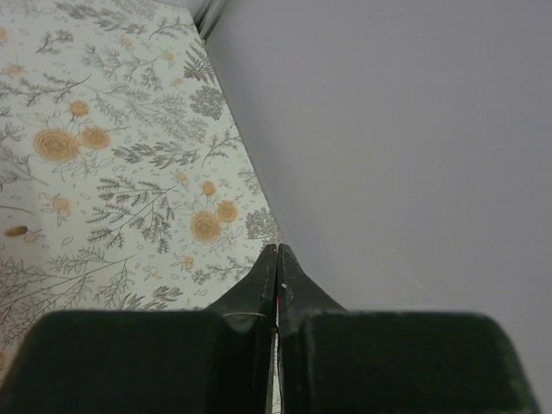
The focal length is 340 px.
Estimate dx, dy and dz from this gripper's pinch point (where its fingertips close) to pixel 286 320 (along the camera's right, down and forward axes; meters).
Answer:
(0.003, 0.003, -0.081)

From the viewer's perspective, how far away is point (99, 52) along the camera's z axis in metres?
0.420

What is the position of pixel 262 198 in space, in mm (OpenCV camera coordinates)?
(-25, -17, 497)

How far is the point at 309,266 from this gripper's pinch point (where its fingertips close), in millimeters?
372

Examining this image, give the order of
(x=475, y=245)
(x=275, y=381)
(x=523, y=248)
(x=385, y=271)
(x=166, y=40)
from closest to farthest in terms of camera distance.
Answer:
(x=275, y=381), (x=523, y=248), (x=475, y=245), (x=385, y=271), (x=166, y=40)

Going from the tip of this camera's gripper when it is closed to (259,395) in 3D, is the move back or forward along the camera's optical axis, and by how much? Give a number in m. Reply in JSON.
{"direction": "back", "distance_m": 0.087}

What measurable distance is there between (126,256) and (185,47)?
0.340 metres

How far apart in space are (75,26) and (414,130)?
426 millimetres

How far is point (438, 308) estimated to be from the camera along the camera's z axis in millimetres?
389

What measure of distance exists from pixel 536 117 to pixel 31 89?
496 millimetres

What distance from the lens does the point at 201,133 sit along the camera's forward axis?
47.3 centimetres

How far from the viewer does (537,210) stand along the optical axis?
1.002 feet

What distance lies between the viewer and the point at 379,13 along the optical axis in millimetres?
370

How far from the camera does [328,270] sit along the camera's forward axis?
1.610ft

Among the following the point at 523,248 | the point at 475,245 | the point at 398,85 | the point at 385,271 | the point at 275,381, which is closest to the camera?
the point at 275,381

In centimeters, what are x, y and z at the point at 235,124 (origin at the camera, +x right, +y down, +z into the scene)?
(-7.4, -14.3, 56.3)

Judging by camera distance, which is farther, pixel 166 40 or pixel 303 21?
pixel 166 40

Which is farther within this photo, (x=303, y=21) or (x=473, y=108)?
(x=303, y=21)

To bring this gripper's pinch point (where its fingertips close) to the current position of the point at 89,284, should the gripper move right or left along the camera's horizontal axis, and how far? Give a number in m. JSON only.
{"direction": "left", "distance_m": 0.182}

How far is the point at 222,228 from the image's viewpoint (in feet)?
1.436

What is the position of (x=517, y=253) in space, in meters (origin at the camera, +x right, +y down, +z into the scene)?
(0.230, 0.041, 0.323)

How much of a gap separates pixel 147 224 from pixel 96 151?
99 millimetres

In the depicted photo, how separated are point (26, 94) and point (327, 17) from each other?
1.154ft

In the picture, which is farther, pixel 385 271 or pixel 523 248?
pixel 385 271

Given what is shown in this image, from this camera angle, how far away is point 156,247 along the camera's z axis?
0.376 meters

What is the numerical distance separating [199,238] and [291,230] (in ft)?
0.523

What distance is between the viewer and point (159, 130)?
43.4cm
